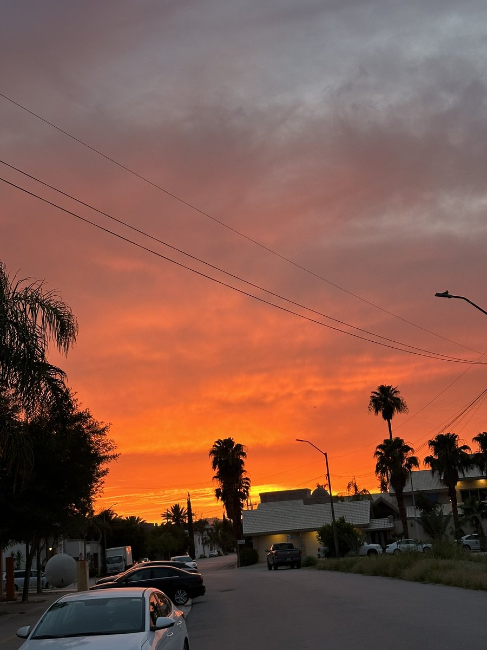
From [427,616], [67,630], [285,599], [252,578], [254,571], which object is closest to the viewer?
[67,630]

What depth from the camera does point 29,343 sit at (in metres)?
16.1

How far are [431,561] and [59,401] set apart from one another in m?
17.1

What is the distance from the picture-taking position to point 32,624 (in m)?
21.2

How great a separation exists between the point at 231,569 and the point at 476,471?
31417mm

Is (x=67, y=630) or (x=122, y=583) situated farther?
(x=122, y=583)

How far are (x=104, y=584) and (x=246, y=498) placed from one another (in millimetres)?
49360

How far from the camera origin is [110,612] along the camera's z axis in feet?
27.0

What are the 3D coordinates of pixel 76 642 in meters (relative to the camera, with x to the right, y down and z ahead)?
(-1.82, 3.45, 7.44)

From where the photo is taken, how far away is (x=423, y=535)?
6781cm

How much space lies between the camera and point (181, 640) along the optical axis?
9164 mm

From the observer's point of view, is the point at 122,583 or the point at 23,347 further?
the point at 122,583

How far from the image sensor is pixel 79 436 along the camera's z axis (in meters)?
30.2

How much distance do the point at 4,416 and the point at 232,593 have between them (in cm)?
1507

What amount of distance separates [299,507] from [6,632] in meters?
51.8

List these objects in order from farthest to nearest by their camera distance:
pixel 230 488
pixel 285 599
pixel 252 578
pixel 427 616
pixel 230 488, pixel 252 578, pixel 285 599, pixel 427 616

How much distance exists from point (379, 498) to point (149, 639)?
71335 mm

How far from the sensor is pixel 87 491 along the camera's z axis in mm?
31516

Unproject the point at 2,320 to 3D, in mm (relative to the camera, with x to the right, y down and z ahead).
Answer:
(-5583, -94, 15797)

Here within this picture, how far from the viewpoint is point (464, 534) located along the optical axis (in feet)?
184

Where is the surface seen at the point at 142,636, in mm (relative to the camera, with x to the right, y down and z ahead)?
(-1132, 3470, 7613)

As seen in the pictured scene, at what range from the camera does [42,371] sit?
16.2 meters

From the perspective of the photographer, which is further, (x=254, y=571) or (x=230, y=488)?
(x=230, y=488)
